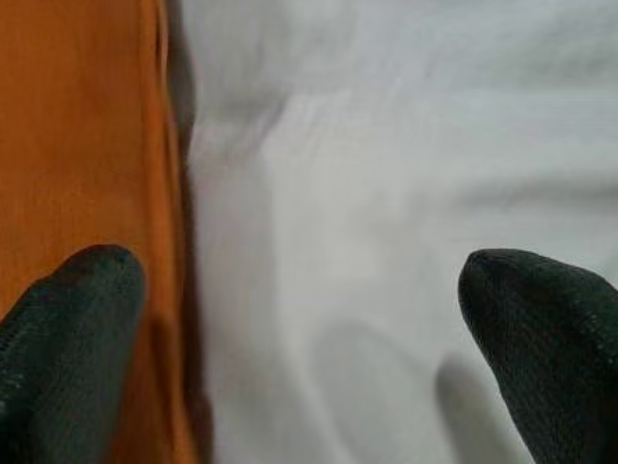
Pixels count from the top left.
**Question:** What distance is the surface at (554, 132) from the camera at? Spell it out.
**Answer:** twenty-two centimetres

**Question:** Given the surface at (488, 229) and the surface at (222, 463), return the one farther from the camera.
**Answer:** the surface at (488, 229)

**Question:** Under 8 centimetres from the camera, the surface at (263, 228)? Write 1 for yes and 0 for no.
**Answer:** 0

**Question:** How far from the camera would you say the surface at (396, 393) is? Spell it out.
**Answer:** sixteen centimetres

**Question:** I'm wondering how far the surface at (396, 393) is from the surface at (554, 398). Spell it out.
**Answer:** nine centimetres

